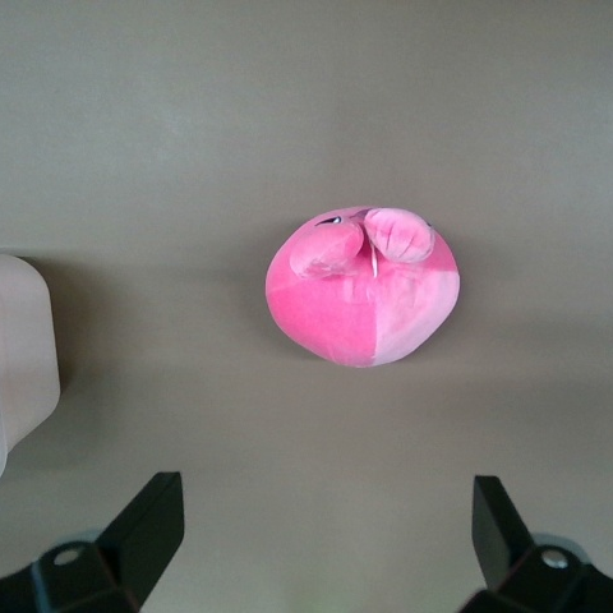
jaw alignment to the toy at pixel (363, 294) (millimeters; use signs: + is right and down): [+11, -43]
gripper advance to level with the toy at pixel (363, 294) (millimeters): 245
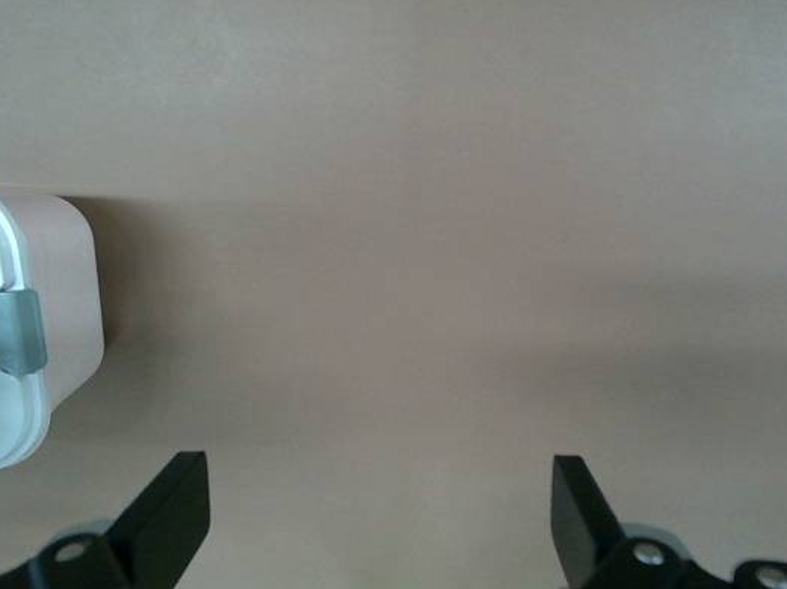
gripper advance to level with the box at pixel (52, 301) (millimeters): 324
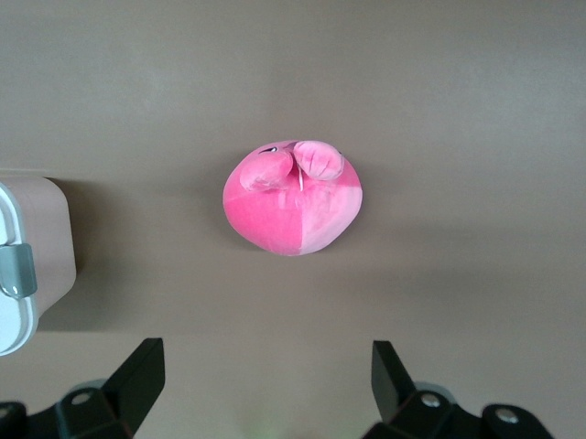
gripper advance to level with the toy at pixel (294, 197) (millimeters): 243
